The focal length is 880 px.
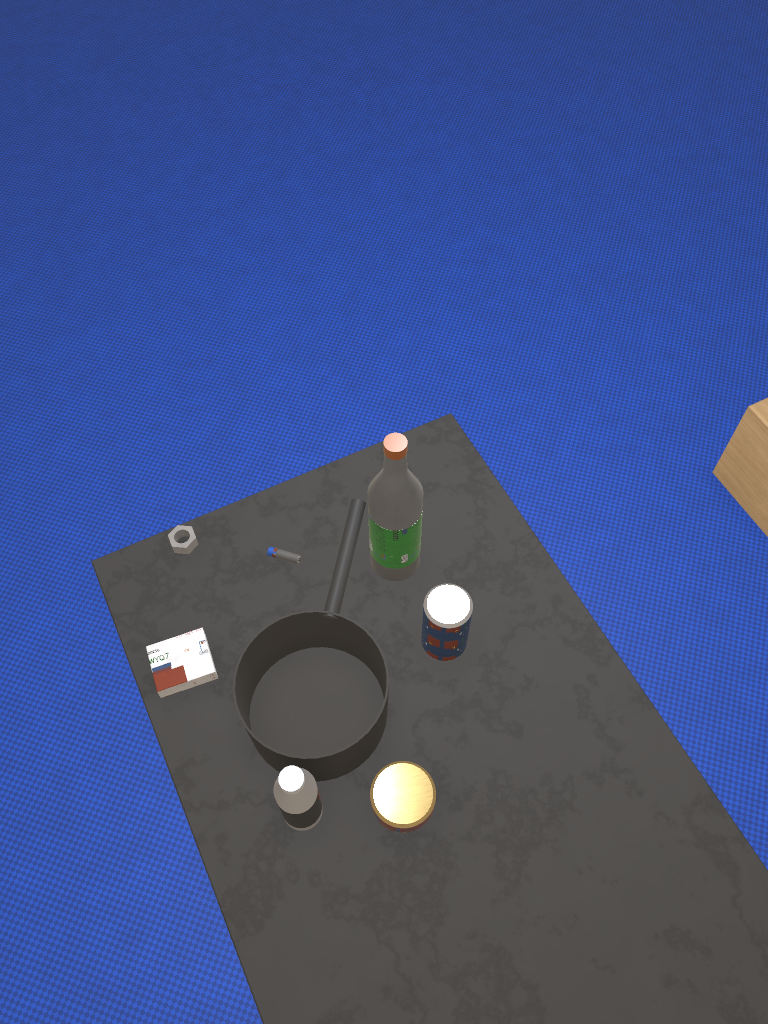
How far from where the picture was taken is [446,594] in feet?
3.859

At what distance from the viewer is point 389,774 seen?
1.137 metres

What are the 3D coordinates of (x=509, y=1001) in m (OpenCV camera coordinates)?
(0.148, 0.575, 1.030)

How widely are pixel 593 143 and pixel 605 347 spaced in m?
0.943

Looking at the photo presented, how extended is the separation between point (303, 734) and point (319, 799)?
0.388 feet

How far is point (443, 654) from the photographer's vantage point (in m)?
1.231

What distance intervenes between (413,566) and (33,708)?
44.38 inches

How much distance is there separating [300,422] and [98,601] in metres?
0.710

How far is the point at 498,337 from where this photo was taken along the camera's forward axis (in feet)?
8.384

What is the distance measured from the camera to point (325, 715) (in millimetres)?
1211

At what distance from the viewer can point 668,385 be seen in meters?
2.454

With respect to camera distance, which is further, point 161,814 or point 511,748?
point 161,814

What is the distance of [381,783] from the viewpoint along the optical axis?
1.131 meters

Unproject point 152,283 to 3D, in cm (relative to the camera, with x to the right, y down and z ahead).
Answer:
(-71.0, -70.1, 268.6)

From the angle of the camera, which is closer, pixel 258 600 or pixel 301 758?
pixel 301 758

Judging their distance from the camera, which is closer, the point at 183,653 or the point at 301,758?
the point at 301,758

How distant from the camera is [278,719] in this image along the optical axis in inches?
47.58
